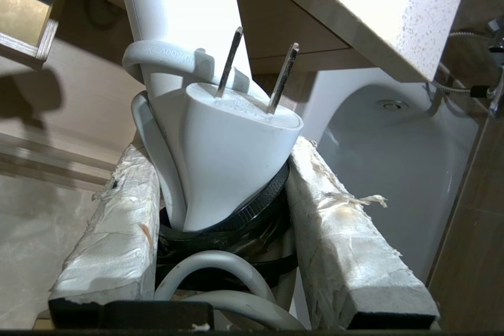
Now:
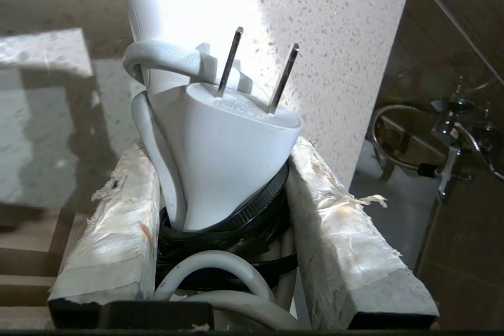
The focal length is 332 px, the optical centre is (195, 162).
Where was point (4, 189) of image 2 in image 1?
[96, 100]
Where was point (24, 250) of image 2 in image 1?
[106, 161]
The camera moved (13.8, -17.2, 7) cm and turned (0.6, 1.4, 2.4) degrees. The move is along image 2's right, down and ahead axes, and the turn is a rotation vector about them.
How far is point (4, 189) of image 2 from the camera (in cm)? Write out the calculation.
Same point in image 1: (96, 100)
Lens distortion: small
Corrected for the turn = (96, 100) rotated by (-0.6, -1.4, -2.4) degrees = (85, 108)
Disparity in x = 85 - 4 = 81 px
Pixels from centre = 85 - 195 = -110 px
Depth = (focal length · move right - pixels from centre · move ahead) / disparity = (332 · 13.8 - (-110) · 7) / 81 = (4581.6 - (-770)) / 81 = 5351.6 / 81 = 66.1 cm
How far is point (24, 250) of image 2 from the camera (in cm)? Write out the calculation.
Same point in image 1: (106, 161)
Lens distortion: small
Corrected for the turn = (106, 161) rotated by (-0.6, -1.4, -2.4) degrees = (97, 168)
Disparity in y = 168 - 250 = -82 px
Pixels from centre = 168 - 162 = 6 px
Depth = (focal length · move down - pixels from centre · move ahead) / disparity = (332 · (-17.2) - 6 · 7) / (-82) = (-5710.4 - 42) / (-82) = -5752.4 / (-82) = 70.2 cm
